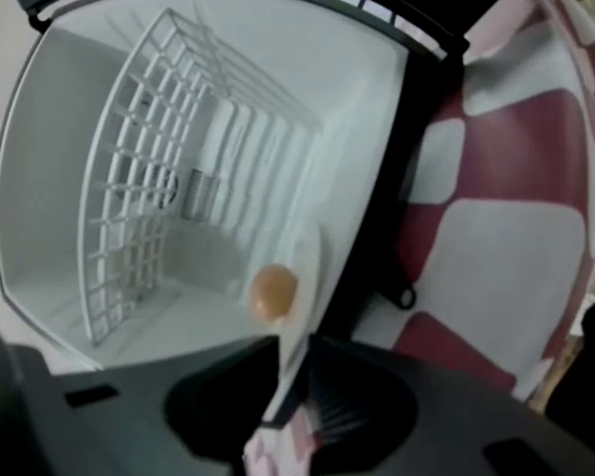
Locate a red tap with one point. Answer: I don't see the red tap anywhere in the frame.
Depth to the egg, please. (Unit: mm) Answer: Looks like 155 millimetres.
